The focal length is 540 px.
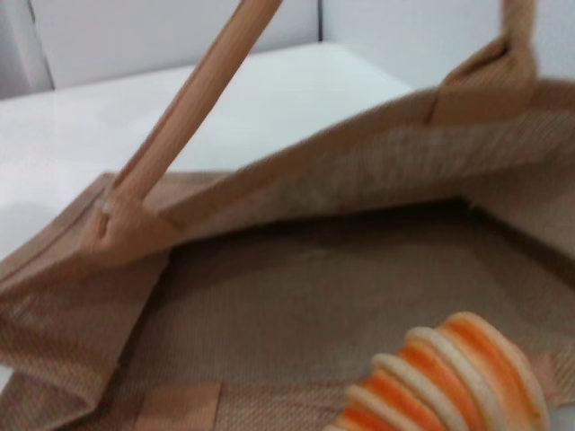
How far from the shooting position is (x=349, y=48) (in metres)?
0.784

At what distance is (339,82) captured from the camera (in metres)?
0.687

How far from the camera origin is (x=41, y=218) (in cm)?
43.3

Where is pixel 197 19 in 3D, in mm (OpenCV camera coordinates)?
(-138, -283, 784)

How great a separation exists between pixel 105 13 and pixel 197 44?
0.129 meters

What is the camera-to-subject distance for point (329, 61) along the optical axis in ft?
2.500

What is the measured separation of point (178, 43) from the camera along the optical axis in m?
0.795

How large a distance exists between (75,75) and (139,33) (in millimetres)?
109

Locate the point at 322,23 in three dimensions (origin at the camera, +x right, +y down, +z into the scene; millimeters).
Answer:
(45, -298, 843)

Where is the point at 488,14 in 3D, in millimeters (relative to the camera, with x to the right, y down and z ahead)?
(179, -186, 506)

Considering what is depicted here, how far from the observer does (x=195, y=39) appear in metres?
0.797

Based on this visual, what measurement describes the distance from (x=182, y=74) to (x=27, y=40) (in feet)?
0.700

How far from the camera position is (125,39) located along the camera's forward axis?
30.42 inches

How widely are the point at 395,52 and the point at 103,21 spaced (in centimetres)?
39.8

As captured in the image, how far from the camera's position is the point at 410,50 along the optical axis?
644 mm

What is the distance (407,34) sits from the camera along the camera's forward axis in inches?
25.19

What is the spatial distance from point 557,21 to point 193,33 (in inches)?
20.31
